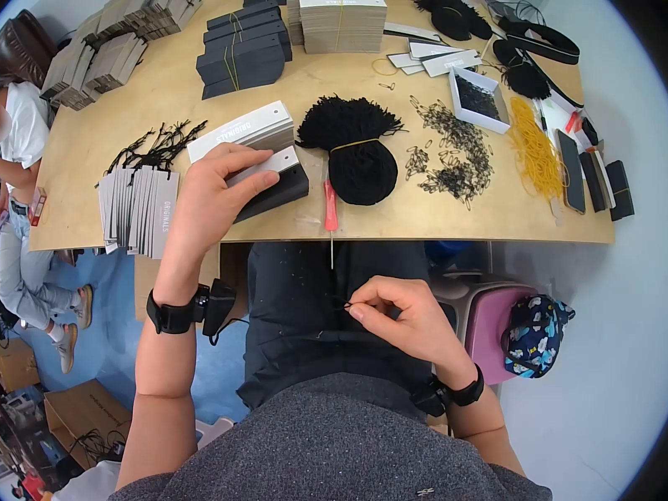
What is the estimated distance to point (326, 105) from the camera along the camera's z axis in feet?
0.987

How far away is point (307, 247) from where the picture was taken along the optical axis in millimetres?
526

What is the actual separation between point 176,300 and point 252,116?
219 mm

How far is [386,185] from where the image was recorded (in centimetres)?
28.5

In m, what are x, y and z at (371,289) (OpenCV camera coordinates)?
(0.037, 0.038, 0.248)

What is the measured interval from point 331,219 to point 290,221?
2.01 inches

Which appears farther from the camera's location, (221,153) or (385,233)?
(385,233)

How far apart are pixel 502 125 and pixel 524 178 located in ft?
0.296

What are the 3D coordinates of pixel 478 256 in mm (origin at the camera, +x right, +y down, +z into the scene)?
(642, 23, 1012)

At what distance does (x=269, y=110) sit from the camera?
260mm

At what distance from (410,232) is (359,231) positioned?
66mm

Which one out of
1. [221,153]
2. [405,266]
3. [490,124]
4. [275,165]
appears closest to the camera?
[221,153]

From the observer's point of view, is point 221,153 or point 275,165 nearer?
point 221,153

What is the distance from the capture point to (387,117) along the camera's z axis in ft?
1.062

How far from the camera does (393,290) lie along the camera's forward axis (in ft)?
0.793

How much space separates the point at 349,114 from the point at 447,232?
7.69 inches

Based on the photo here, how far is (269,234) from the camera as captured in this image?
0.311 m

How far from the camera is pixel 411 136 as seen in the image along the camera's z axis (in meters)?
0.326

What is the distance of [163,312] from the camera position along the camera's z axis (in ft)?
0.665

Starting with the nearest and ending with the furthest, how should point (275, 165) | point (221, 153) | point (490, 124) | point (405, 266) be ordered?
1. point (221, 153)
2. point (275, 165)
3. point (490, 124)
4. point (405, 266)

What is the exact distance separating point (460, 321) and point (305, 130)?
598 mm

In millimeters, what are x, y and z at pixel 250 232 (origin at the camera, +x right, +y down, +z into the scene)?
(-104, -24, 312)
